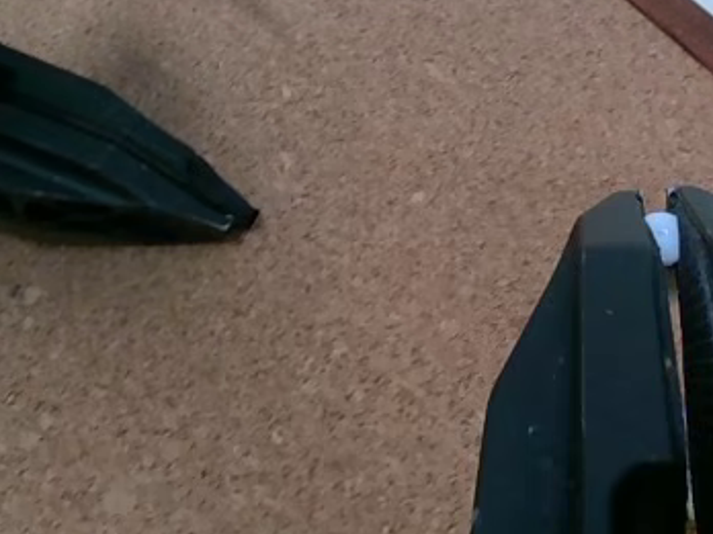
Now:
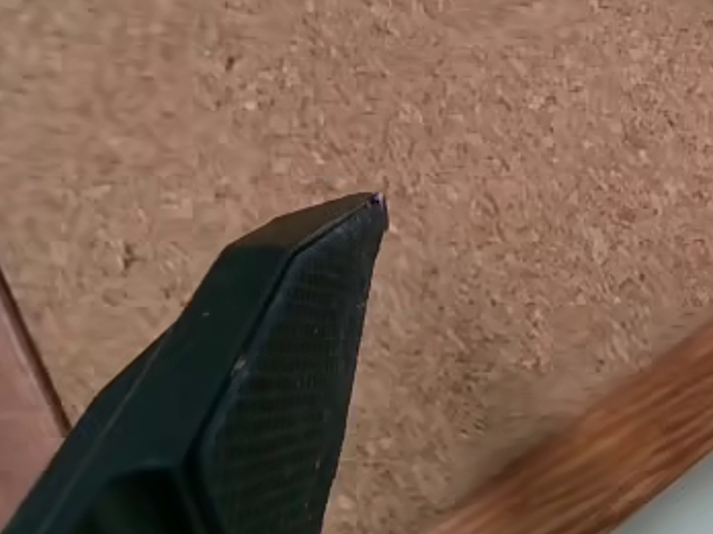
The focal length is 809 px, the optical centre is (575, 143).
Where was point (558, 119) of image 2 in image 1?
out of view
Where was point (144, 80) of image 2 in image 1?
out of view
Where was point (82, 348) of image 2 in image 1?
out of view
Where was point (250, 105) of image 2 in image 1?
out of view
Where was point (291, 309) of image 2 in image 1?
on the gripper
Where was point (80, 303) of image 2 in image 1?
out of view
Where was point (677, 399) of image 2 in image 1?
out of view
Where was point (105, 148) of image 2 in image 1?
out of view
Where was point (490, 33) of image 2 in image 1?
out of view
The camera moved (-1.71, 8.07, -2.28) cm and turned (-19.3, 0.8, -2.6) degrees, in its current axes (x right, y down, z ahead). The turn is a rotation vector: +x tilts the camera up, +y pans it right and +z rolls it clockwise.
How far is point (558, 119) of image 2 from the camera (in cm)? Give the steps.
In image 1: out of view, so can't triangulate
Depth ≈ 16.0 cm
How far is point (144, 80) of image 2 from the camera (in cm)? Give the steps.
In image 1: out of view, so can't triangulate
Depth ≈ 15.2 cm
